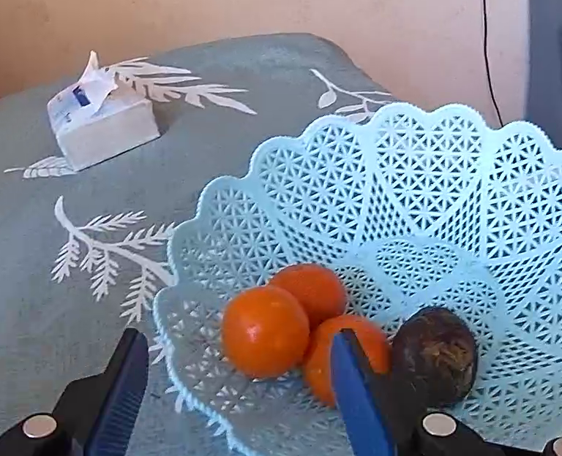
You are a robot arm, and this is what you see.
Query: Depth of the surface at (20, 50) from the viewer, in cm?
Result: Roughly 101.0 centimetres.
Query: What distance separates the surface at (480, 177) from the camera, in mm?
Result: About 243 millimetres.
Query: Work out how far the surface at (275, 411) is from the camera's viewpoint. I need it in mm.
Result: The surface at (275, 411) sits about 168 millimetres away.
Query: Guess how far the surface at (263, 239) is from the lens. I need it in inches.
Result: Roughly 9.9 inches.
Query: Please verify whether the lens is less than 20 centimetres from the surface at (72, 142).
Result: no
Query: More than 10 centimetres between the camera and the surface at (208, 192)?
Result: yes
